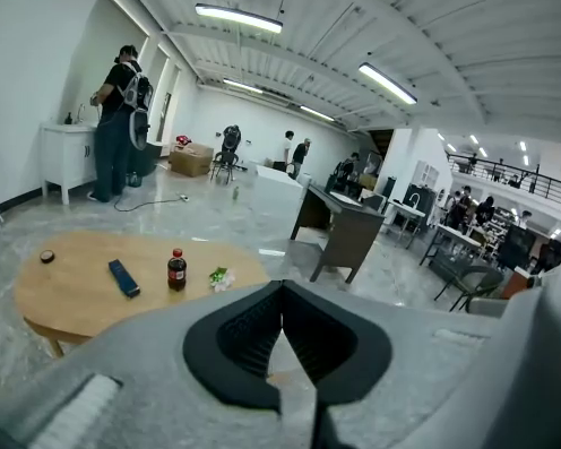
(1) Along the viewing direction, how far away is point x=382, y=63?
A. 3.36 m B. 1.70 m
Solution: B
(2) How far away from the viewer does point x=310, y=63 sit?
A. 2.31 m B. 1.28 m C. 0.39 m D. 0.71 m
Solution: A
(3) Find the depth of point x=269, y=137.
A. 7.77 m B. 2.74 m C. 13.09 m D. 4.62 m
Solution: D
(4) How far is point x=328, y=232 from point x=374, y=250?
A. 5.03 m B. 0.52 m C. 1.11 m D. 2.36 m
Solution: C
